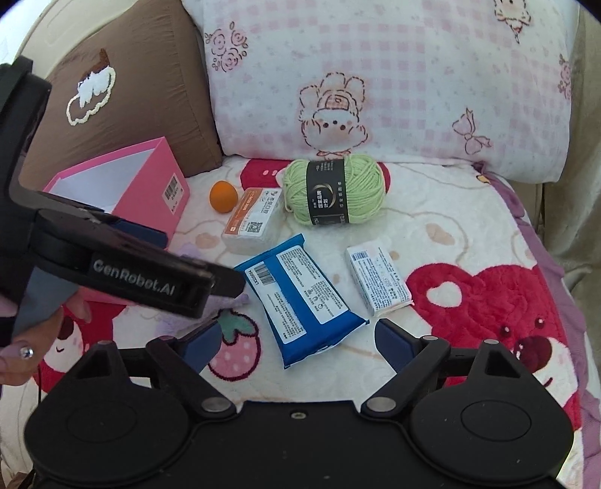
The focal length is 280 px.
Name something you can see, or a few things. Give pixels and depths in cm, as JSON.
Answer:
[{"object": "orange egg-shaped sponge", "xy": [222, 196], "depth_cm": 36.6}, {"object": "blanket", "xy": [470, 225], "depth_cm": 29.9}, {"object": "brown cushion", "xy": [124, 97], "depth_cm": 33.1}, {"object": "small white box", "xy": [378, 280], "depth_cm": 25.9}, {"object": "green yarn ball", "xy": [334, 191], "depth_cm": 29.3}, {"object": "pink checked pillow", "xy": [376, 82], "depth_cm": 31.9}]

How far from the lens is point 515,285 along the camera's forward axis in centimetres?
23.5

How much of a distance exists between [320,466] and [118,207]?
30.5 centimetres

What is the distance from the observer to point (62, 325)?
295 millimetres

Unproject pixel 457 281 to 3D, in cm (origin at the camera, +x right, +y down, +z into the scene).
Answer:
(16.8, 2.1, 25.9)

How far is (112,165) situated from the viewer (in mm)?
365

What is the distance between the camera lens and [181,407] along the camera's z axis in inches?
2.11

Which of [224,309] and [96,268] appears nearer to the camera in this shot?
[96,268]

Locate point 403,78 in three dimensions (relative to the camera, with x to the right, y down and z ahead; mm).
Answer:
(147, -252, 308)

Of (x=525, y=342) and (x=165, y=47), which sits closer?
(x=525, y=342)

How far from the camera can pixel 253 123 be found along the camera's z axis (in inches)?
15.18

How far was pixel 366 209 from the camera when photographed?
297mm

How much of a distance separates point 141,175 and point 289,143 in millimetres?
226

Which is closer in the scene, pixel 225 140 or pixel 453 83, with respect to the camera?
pixel 453 83

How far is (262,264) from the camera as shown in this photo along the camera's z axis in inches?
11.27

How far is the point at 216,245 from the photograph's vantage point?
344 millimetres

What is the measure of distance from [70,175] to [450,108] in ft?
2.141

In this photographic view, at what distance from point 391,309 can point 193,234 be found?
27.1cm
